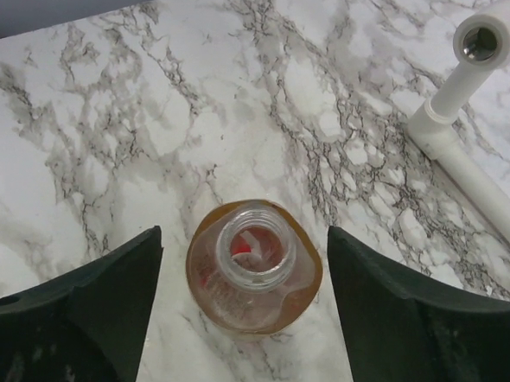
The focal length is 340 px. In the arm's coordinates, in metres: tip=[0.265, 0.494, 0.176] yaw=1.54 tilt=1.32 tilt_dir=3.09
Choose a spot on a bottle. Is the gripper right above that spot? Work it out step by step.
Bottle: at (255, 271)
Going straight down, the gripper lands at: (243, 236)
Gap right in the picture ≈ 0.005 m
Gap up in the picture ≈ -0.019 m
Picture right, in the arm's axes = (cos(yaw), sin(yaw)) = (cos(1.54), sin(1.54)) = (0.031, 1.000)
Picture up, in the arm's axes = (-sin(yaw), cos(yaw)) = (-1.000, 0.031)
Move = gap right × picture right + gap up × picture up = 0.005 × (0.031, 1.000) + (-0.019) × (-1.000, 0.031) = (0.019, 0.004) m
Target = tip + move = (0.265, 0.494) + (0.019, 0.004) = (0.284, 0.498) m
Length of the move = √(0.019² + 0.004²) = 0.019 m
Lined up (within 0.02 m)? 0.019 < 0.02, so yes
